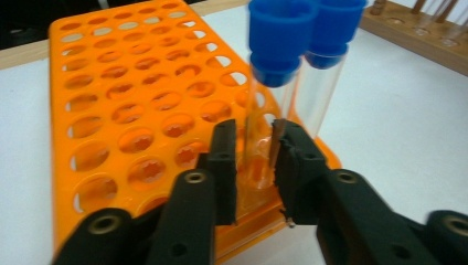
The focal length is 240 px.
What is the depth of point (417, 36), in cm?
25.7
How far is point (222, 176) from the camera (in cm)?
7.4
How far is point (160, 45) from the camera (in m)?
0.186
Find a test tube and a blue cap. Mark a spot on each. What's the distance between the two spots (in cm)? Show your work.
Test tube: pixel (286, 20), depth ≈ 4.5 cm
Blue cap: pixel (283, 39), depth ≈ 4.8 cm
Offset across the image ≈ 0.3 cm
Depth offset = 4.8 − 4.5 = 0.3 cm
Straight-line distance = √(offset across the image² + depth offset²) = √(0.3² + 0.3²) = 0.4 cm
